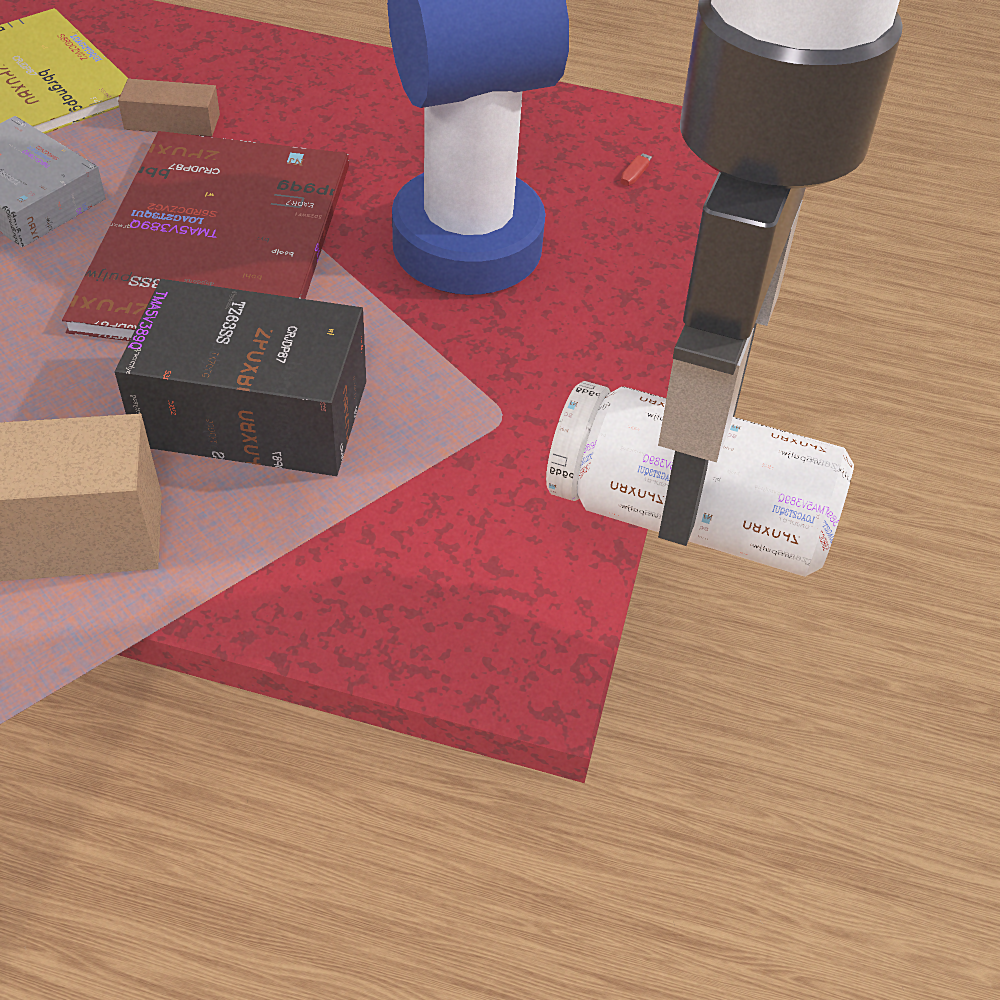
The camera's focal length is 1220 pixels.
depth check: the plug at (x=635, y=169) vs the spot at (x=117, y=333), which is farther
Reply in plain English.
That's the plug at (x=635, y=169).

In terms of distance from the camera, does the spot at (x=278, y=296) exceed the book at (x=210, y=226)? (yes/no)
no

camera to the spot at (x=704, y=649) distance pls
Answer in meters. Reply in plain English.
It's 1.373 m away.

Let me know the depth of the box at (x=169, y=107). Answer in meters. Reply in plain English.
About 0.865 m from the camera.

